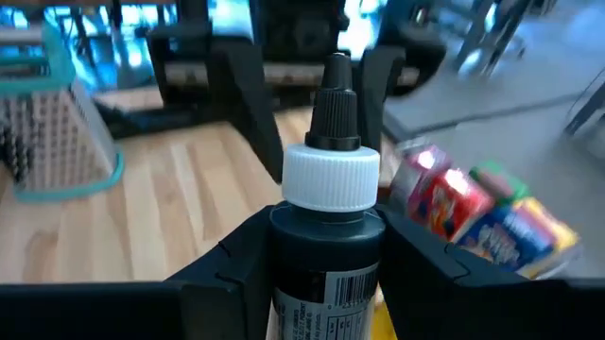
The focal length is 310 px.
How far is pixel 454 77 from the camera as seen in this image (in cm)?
311.0

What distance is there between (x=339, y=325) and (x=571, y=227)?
7.528 feet

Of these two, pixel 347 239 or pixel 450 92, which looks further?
pixel 450 92

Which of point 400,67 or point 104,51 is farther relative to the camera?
point 104,51

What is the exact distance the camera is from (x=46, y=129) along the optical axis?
422 mm

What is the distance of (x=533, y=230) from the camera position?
37.1 centimetres

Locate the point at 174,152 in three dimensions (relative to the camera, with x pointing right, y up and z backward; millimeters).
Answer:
(-245, 31, -595)

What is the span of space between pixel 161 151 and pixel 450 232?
1.713 feet

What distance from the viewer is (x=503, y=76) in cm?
325.9

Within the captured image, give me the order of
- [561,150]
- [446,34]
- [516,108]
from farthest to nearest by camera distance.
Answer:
1. [446,34]
2. [516,108]
3. [561,150]

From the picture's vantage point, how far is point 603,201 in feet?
6.355

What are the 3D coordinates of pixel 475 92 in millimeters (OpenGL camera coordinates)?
(1669, 730, -2916)

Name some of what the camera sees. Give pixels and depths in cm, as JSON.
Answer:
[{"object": "small dark bottle", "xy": [326, 237], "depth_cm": 7.9}]

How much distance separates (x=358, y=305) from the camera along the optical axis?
83 mm

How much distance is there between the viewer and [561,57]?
12.397ft

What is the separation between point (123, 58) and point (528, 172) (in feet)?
10.459

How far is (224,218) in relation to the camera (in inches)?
19.45

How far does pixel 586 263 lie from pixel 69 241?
2.170 m
